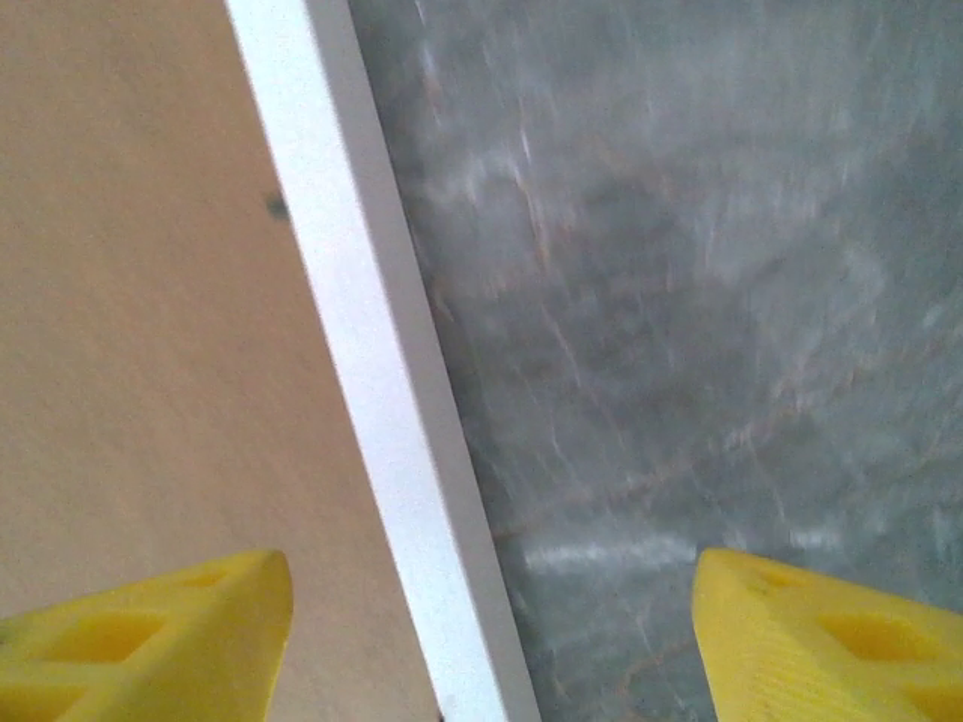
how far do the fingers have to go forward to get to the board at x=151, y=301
roughly 94 millimetres
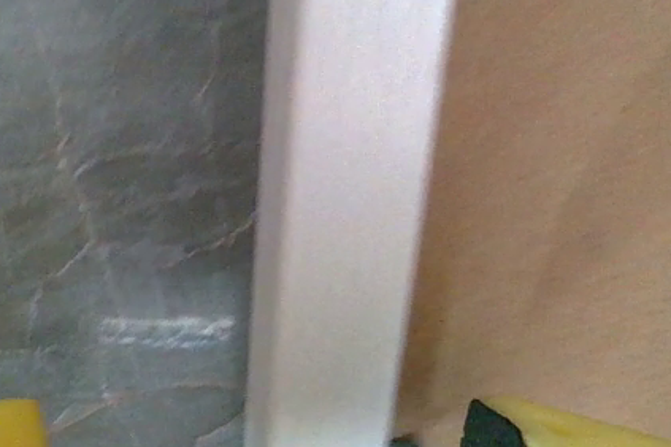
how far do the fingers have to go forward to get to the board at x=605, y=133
roughly 34 millimetres
